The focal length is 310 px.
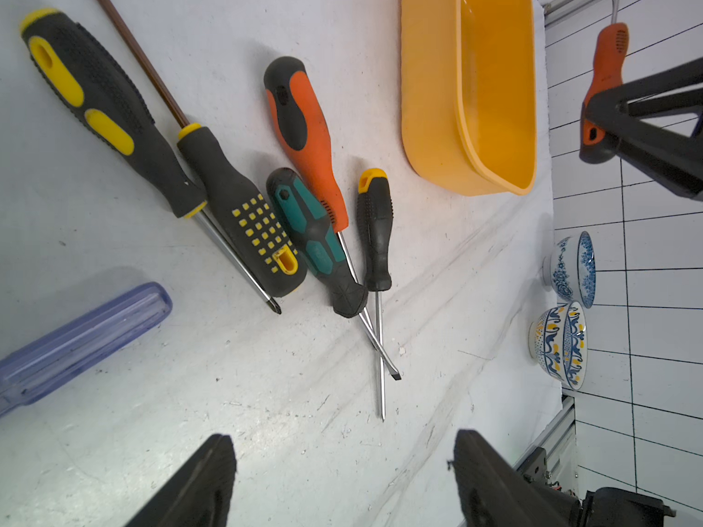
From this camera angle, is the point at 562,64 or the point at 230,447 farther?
the point at 562,64

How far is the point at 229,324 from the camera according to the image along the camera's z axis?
6.72 inches

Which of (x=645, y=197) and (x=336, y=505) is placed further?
(x=645, y=197)

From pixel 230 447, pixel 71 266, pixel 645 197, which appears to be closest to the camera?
pixel 230 447

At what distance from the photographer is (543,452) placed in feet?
1.618

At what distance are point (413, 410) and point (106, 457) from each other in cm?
23.4

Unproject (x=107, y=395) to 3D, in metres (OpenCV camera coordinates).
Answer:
(-0.109, 0.055, 0.131)

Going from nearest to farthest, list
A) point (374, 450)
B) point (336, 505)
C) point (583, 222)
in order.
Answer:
point (336, 505) → point (374, 450) → point (583, 222)

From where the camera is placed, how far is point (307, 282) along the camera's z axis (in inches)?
8.30

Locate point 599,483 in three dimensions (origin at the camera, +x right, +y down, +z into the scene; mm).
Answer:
(475, 399, 626)

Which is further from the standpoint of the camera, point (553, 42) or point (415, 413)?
point (553, 42)

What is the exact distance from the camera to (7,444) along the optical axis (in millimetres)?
109

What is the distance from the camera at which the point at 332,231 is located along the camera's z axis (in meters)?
0.193

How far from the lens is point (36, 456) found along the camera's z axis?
0.114 meters

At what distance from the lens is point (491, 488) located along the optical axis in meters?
0.071

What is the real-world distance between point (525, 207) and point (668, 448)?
46.0 centimetres

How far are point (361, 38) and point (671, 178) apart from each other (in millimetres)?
234

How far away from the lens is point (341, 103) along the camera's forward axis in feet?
0.788

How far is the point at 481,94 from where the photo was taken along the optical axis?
387 mm

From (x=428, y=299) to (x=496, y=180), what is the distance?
11.7 centimetres

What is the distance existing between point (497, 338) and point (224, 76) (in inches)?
16.21

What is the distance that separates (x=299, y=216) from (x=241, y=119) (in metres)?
0.066

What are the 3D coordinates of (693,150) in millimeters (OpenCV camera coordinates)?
(187, -59, 184)
